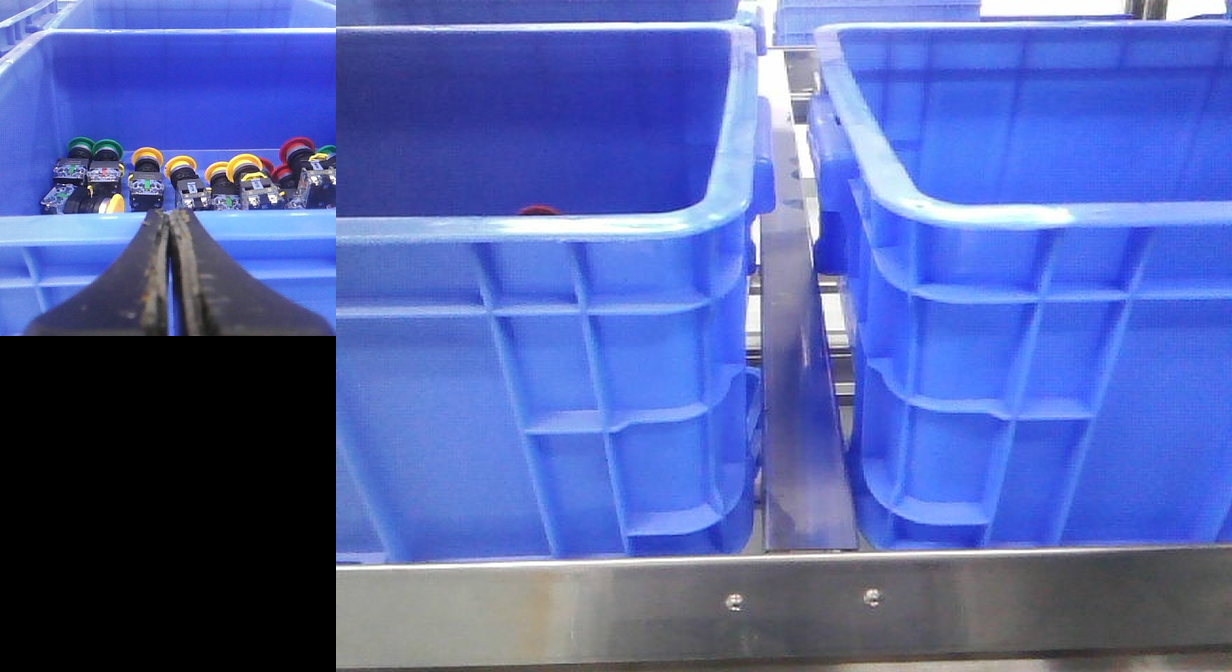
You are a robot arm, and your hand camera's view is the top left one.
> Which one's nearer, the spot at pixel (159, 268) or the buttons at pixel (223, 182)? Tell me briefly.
The spot at pixel (159, 268), by the look of it.
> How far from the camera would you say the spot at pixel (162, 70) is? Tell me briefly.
About 0.404 m.
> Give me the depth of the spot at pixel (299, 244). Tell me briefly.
0.146 m from the camera.
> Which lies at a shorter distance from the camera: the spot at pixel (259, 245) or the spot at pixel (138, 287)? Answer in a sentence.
I'd say the spot at pixel (138, 287).
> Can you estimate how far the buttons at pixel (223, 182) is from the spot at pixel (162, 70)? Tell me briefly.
About 0.149 m apart.
